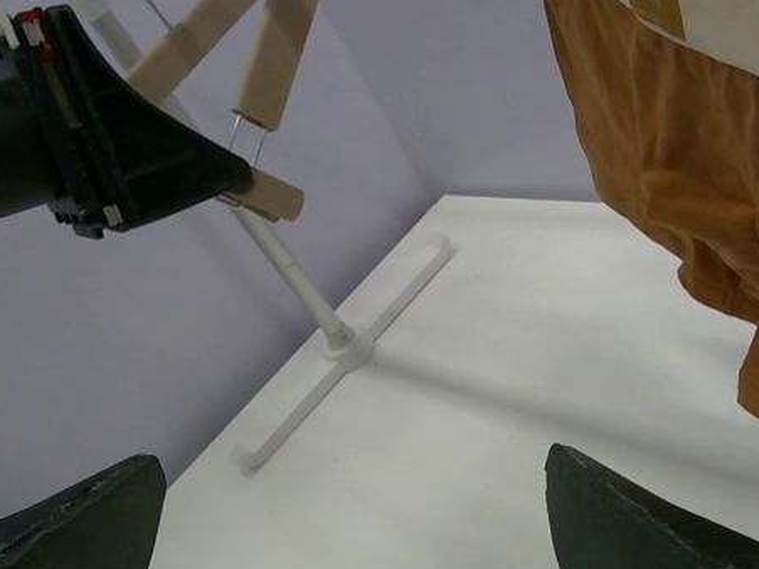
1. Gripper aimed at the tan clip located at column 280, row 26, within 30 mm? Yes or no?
No
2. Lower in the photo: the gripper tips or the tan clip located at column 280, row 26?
The gripper tips
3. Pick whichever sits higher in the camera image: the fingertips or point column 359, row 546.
The fingertips
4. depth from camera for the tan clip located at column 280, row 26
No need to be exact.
379 mm
